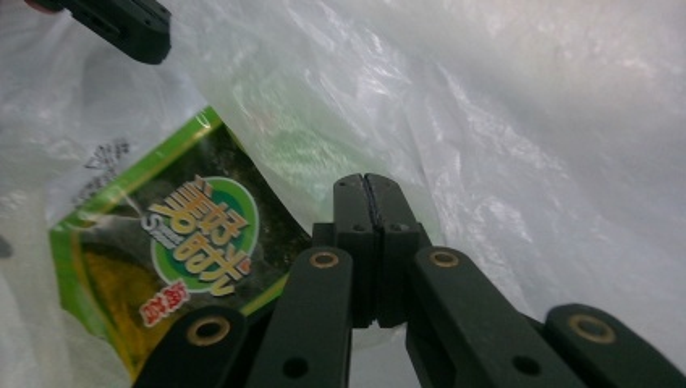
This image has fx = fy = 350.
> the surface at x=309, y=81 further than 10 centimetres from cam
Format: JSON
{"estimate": true}
